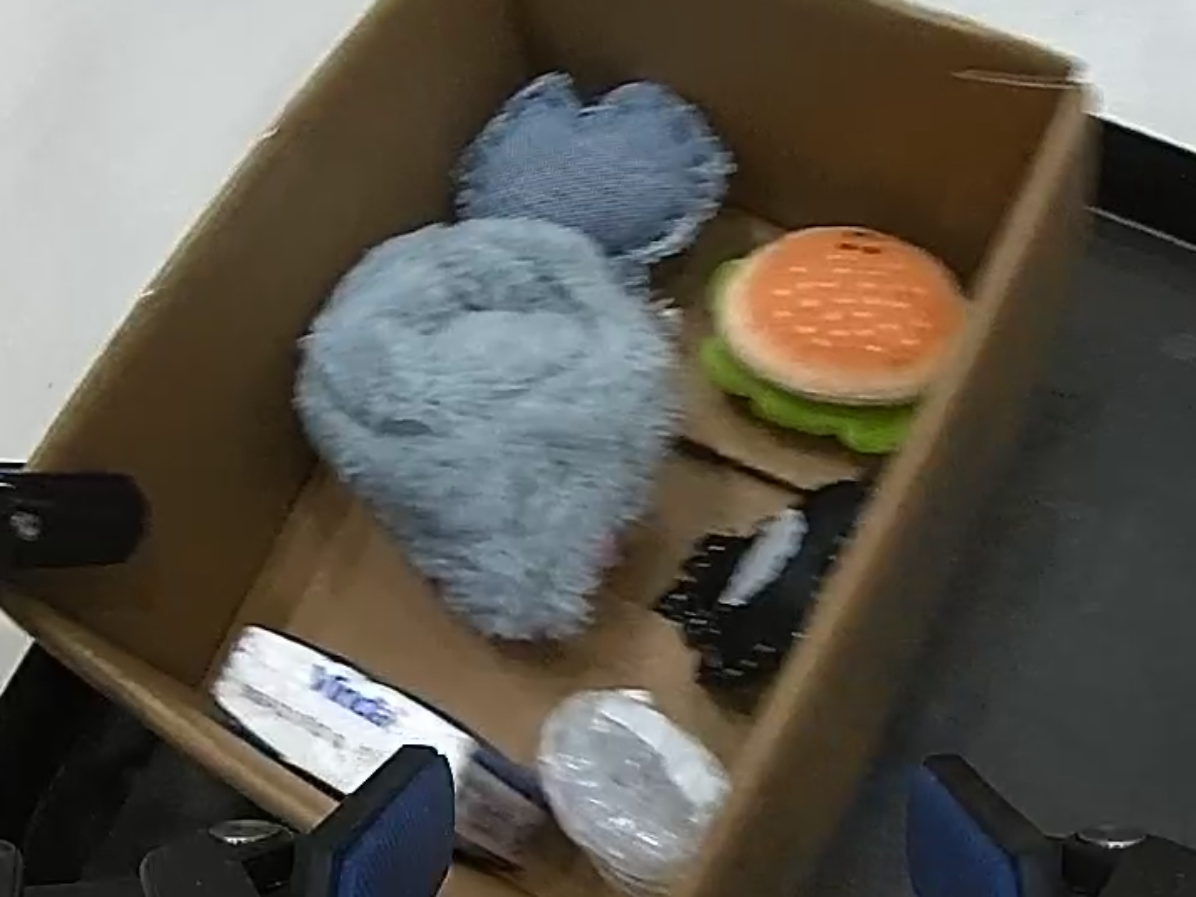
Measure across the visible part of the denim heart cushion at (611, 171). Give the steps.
Actual size ≈ 6.2 cm
Edges: (487, 124), (717, 212)
Apparent size = √((717 − 487)² + (212 − 124)²) = 246 px
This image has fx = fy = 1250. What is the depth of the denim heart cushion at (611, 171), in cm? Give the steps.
Distance = focal length × actual size ÷ apparent size = 1250 × 6.2 ÷ 246 = 31.5 cm
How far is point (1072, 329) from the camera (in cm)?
31.5
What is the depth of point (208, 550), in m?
0.277
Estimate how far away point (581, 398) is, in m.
0.247
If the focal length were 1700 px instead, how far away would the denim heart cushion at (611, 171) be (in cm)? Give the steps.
Distance = focal length × actual size ÷ apparent size = 1700 × 6.2 ÷ 246 = 42.8 cm
